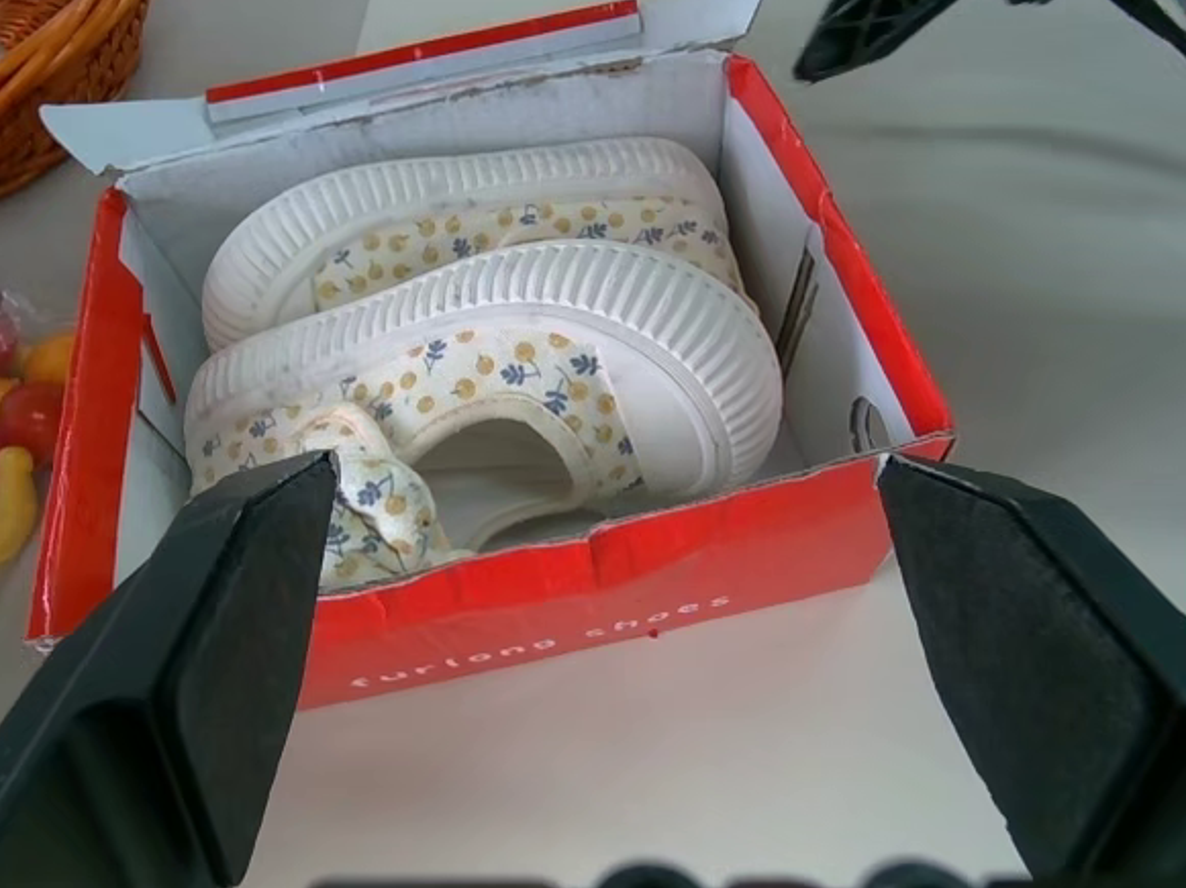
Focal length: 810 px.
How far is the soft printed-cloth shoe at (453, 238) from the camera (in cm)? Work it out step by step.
Physical span ≈ 15.8 cm
Edge pixels: (212, 265), (723, 209)
Span in the image = √((723 − 212)² + (265 − 209)²) = 514 px
Distance = focal length × physical span ÷ span in the image = 810 × 15.8 ÷ 514 = 24.9 cm
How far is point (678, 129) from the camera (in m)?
0.260
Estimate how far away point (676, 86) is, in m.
0.249
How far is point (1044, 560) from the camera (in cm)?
7.2
